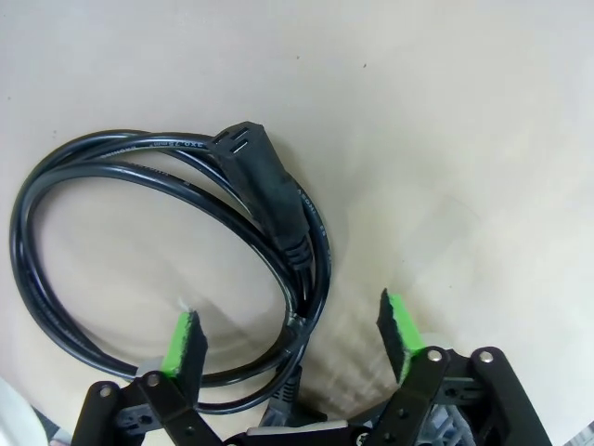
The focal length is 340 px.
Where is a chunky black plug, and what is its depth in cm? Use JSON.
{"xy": [242, 149], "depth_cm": 9.6}
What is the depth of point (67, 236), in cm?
13.9
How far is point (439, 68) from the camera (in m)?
0.120
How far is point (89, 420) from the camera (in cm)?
7.3
